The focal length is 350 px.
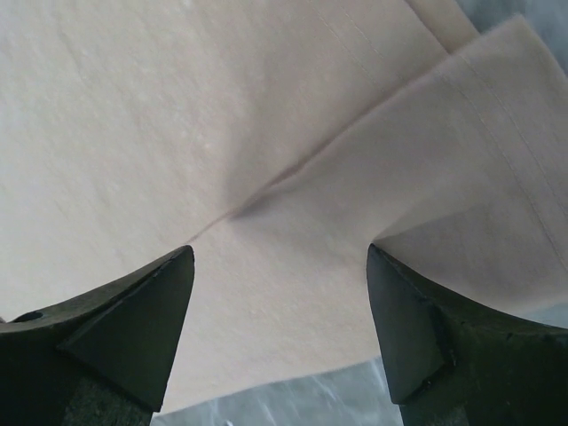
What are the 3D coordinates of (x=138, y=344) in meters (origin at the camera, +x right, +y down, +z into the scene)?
(-0.042, 0.037, 0.096)

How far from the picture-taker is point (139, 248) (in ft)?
0.680

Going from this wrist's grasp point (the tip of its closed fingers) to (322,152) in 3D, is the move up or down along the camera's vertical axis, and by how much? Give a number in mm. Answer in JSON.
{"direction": "up", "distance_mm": 42}

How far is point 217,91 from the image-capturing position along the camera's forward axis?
140 millimetres

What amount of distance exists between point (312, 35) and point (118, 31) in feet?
0.276

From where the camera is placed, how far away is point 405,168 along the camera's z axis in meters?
0.129

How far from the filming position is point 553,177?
0.113 meters

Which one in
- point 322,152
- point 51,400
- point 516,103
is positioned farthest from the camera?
point 322,152

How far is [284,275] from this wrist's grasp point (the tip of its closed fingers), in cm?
3.1

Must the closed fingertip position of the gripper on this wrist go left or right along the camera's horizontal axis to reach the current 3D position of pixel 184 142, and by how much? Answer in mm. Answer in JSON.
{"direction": "left", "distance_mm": 43}

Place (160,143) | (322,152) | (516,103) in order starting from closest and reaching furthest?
(516,103) → (322,152) → (160,143)

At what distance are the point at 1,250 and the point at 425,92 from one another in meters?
0.321

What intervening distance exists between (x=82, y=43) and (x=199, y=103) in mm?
61

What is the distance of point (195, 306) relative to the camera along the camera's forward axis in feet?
0.707

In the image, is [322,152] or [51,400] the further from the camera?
[322,152]

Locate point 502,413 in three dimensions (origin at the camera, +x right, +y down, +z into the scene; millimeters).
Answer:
(35, 34, 58)

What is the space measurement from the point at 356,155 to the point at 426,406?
0.085 meters

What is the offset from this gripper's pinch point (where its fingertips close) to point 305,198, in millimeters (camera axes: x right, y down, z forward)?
(12, -24, 1)

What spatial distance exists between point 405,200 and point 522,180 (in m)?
0.039

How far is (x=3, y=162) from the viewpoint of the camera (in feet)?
0.703

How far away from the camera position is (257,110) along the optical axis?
0.453 feet

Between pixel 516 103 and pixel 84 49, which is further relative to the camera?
pixel 84 49

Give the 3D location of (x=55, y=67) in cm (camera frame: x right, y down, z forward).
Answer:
(-11.2, -6.8, 16.4)

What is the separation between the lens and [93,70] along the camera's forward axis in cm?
15.7

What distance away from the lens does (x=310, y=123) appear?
0.133 meters

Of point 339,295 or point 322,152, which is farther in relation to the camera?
point 339,295

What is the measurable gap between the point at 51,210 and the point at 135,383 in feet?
0.571
